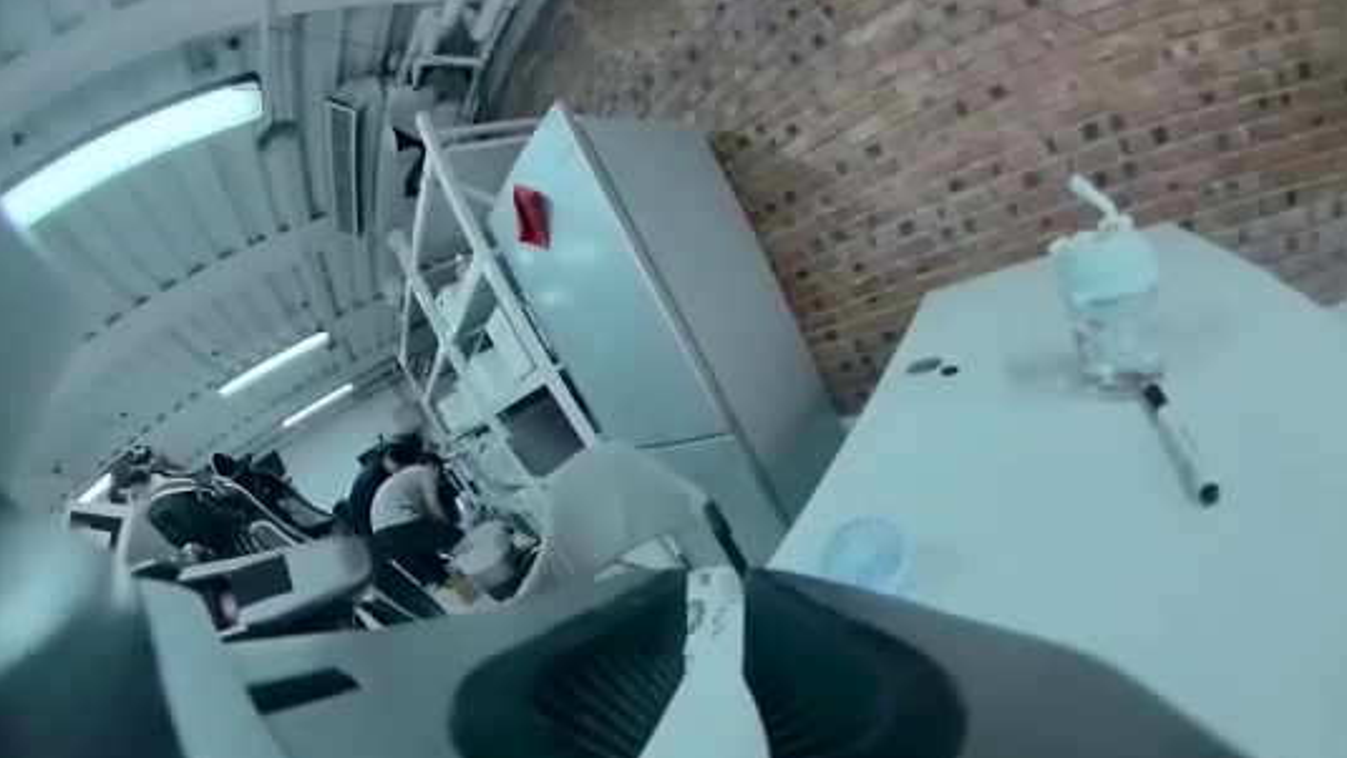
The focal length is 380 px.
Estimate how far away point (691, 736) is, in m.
0.207
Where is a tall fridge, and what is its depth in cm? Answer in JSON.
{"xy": [650, 290], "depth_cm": 80.9}
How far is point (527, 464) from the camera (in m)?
1.773
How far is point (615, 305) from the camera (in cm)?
89.2
